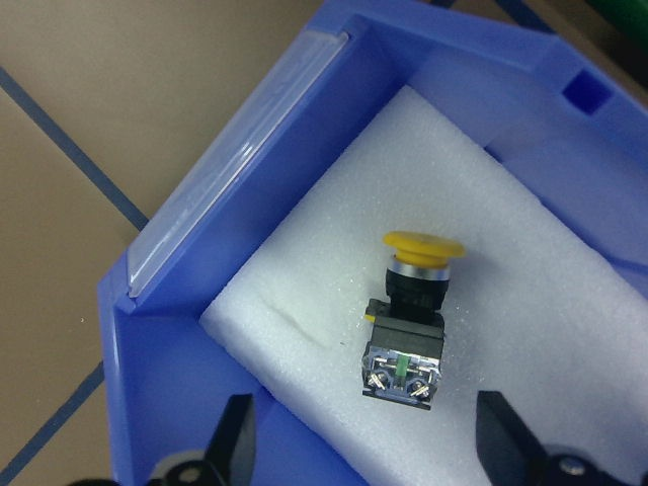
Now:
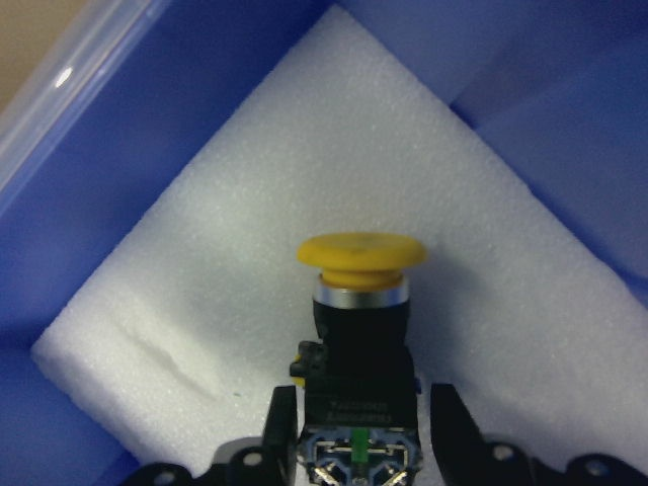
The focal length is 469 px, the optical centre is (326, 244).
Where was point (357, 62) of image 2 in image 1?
[421, 121]
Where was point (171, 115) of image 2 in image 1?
[305, 160]
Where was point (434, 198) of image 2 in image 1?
[475, 209]
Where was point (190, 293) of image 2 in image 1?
[310, 275]
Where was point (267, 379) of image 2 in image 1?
[362, 332]
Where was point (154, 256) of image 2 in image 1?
[286, 251]
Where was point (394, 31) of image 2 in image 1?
[446, 105]
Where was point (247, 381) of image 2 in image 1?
[349, 334]
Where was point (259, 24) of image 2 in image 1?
[360, 102]
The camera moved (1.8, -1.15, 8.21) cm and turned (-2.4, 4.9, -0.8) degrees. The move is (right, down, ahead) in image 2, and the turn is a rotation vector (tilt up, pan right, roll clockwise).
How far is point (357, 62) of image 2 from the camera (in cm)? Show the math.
Match in image 1: (421, 121)
Lens distortion: small
Without the rotation = (421, 121) rotated by (2.4, -4.9, 0.8) degrees = (383, 103)
Parallax in y = 103 - 62 = 41 px
Pixels from centre = 103 - 244 = -141 px
Depth = (focal length * move down - pixels from centre * move ahead) / parallax = (469 * (-1.15) - (-141) * 8.21) / 41 = (-539.35 - (-1157.61)) / 41 = 618.26 / 41 = 15.1 cm
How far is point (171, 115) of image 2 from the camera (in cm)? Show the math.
Match in image 1: (305, 160)
Lens distortion: small
Without the rotation = (305, 160) rotated by (2.4, -4.9, 0.8) degrees = (266, 138)
Parallax in x = 266 - 171 = 95 px
Pixels from centre = 266 - 326 = -60 px
Depth = (focal length * move right - pixels from centre * move ahead) / parallax = (469 * 1.8 - (-60) * 8.21) / 95 = (844.2 - (-492.6)) / 95 = 1336.8 / 95 = 14.1 cm
